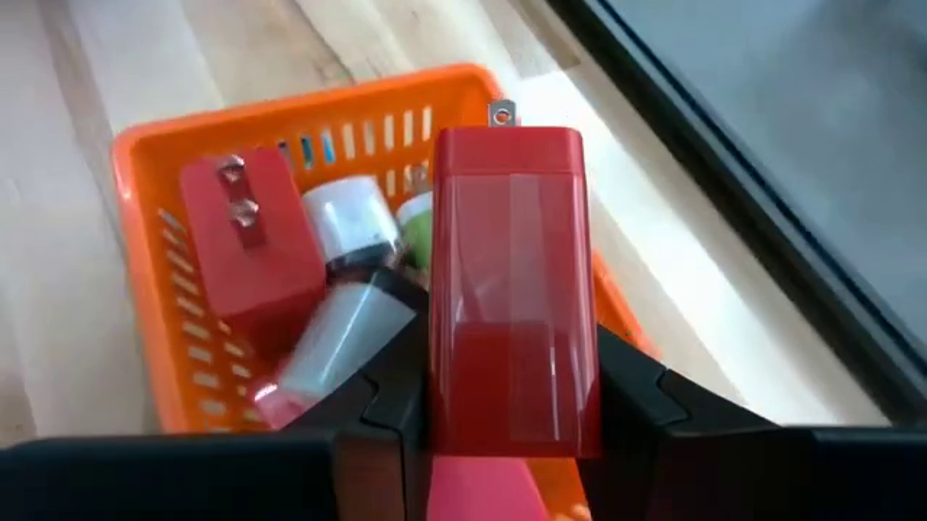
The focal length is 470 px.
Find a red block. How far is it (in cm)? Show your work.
Pixel: (506, 275)
Endpoints: (515, 128), (515, 456)
Span in pixels = 456 - 128 = 328 px
Real span ≈ 5.6 cm
Depth = focal length × real span / span in pixels = 470 × 5.6 / 328 = 8.0 cm
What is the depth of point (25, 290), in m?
0.16
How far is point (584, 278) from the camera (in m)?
0.08
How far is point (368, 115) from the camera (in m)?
0.15
